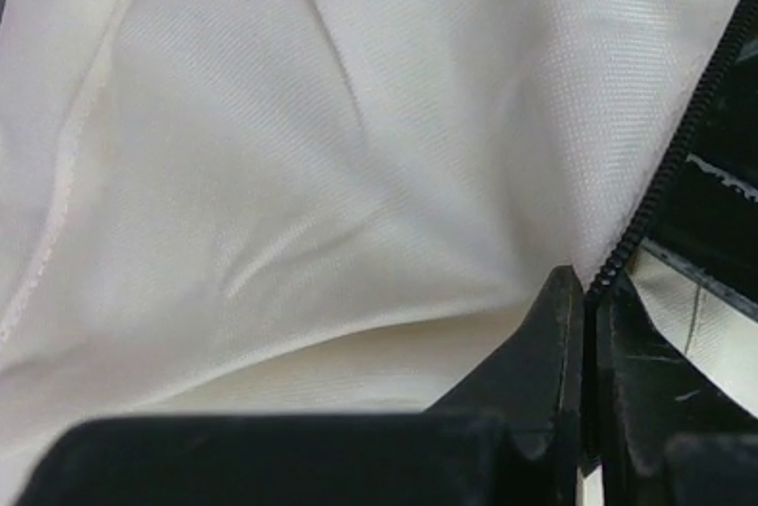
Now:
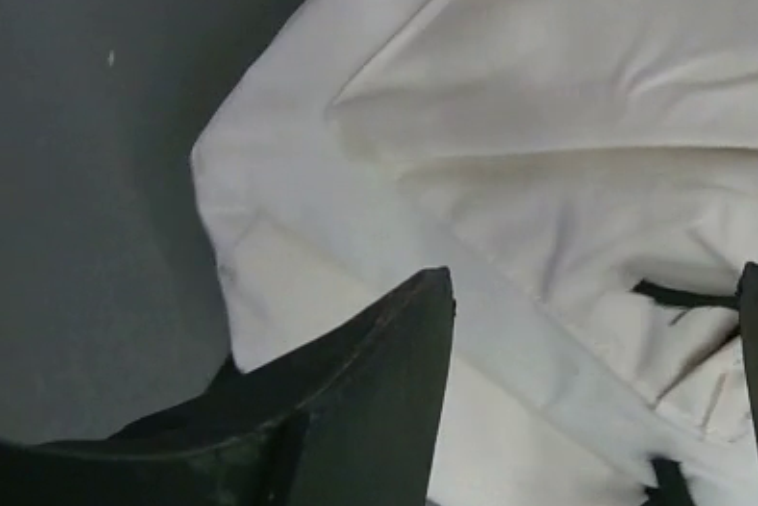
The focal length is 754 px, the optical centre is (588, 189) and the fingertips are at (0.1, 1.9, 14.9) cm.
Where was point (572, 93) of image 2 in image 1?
[171, 317]
